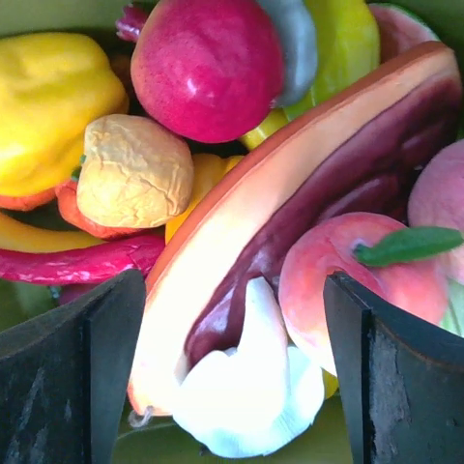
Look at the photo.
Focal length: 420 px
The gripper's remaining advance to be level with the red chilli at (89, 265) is 0.067 m.
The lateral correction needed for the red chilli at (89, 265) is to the left.
